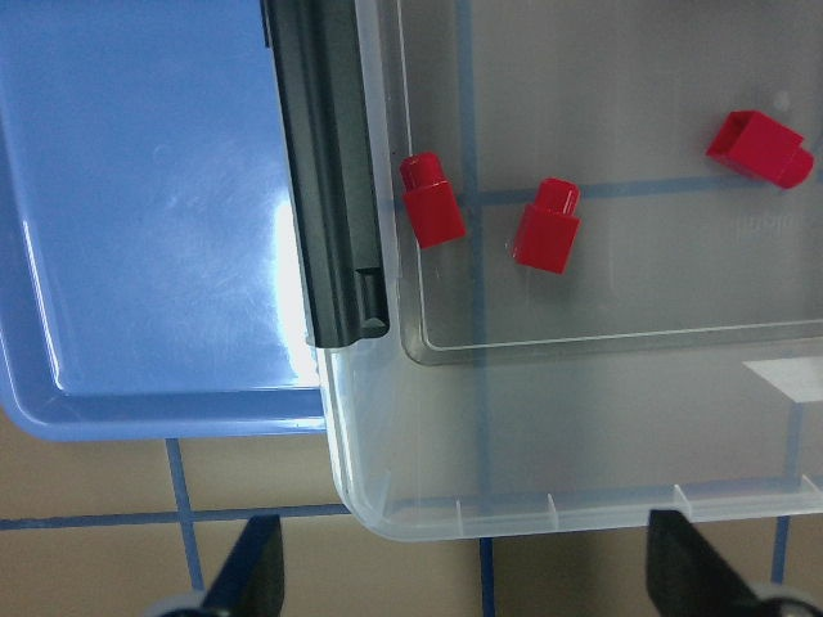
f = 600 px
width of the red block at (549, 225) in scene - 1.4 inches
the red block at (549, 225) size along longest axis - 2.3 inches
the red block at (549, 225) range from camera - 14.7 inches
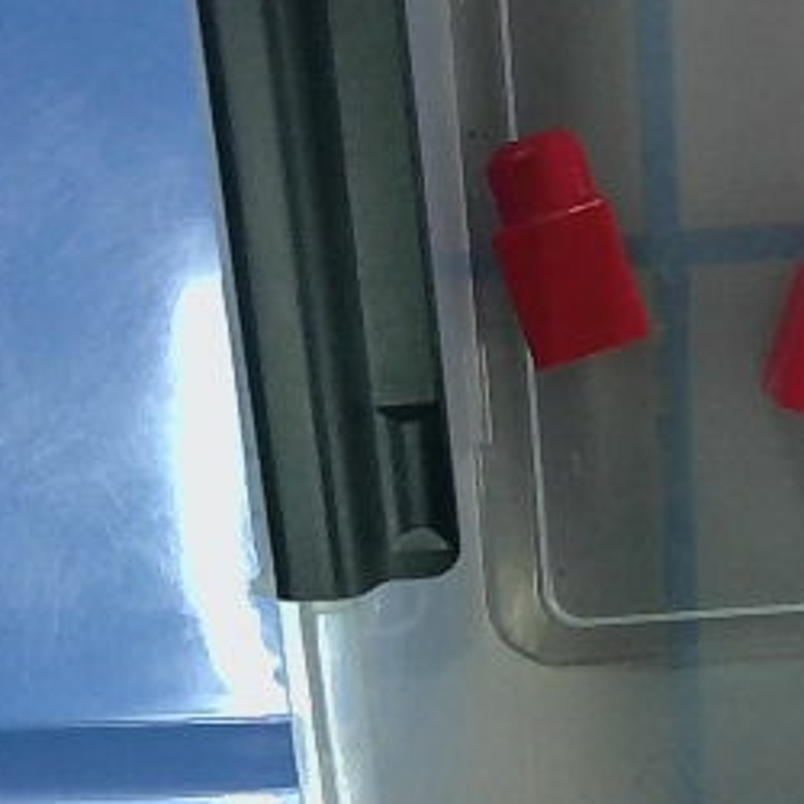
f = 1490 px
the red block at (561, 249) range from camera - 14.8 inches
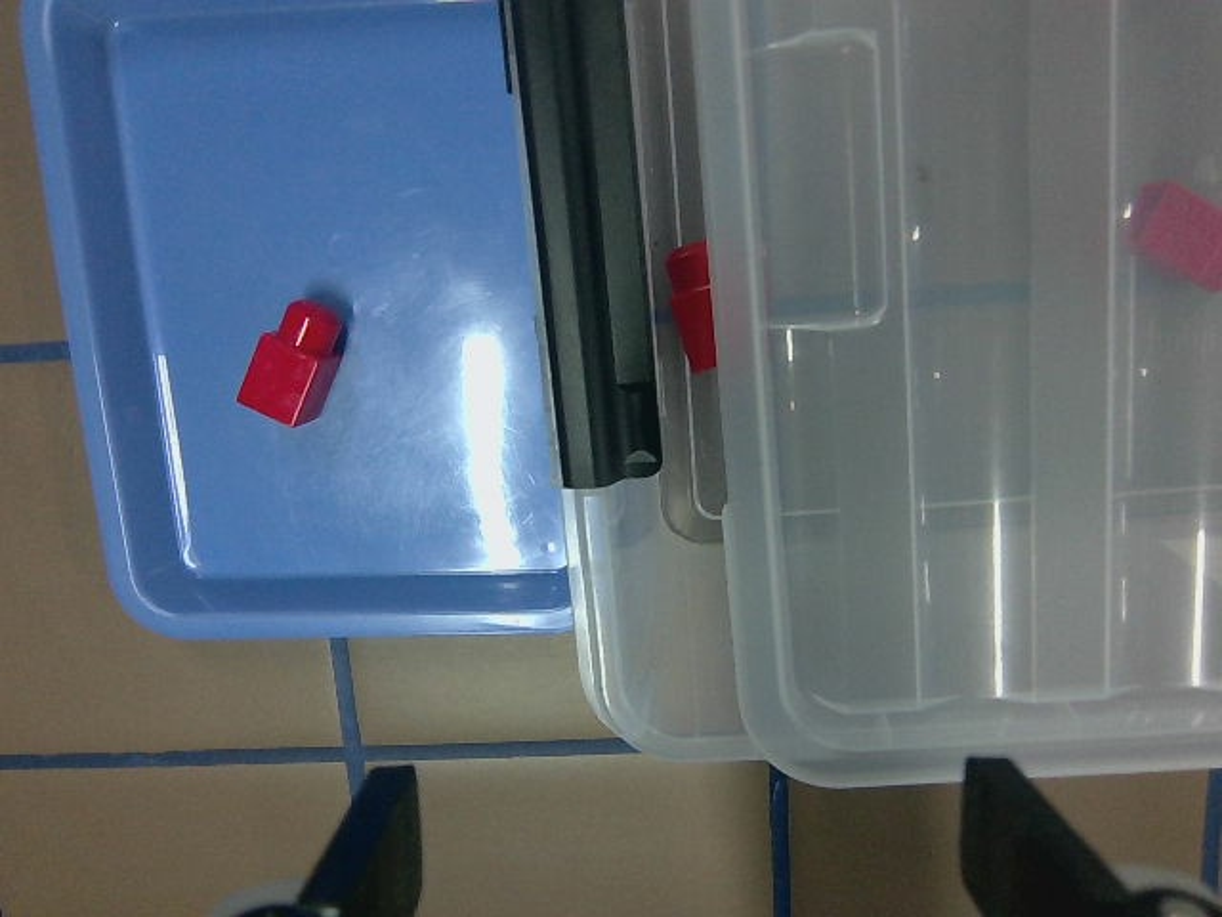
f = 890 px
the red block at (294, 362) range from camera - 16.7 inches
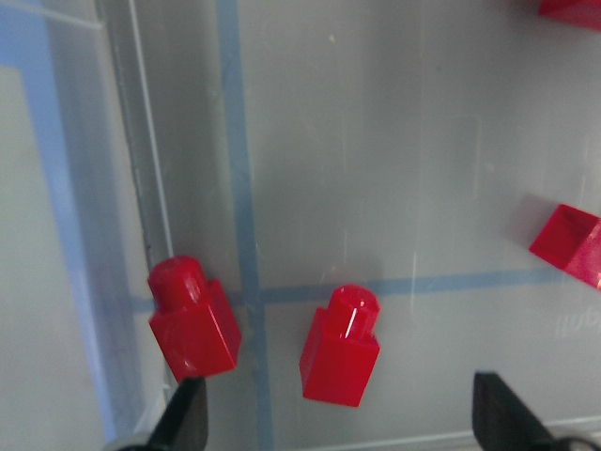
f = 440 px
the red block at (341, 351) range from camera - 8.4 inches
